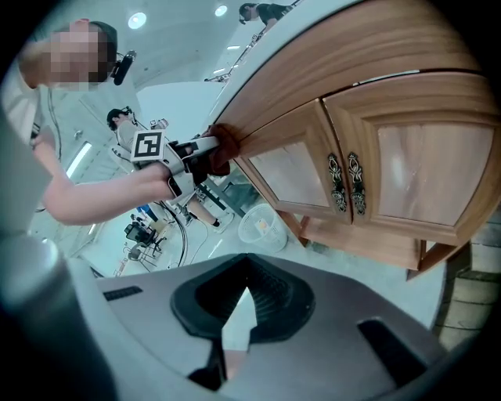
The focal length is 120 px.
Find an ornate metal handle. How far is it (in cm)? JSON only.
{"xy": [338, 193], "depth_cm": 19.0}
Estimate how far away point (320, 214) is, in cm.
28.9
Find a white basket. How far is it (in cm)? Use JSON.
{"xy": [272, 237], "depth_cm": 66.0}
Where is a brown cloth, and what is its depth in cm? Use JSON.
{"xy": [214, 163], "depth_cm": 26.5}
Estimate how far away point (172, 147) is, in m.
0.200
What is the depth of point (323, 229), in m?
0.512
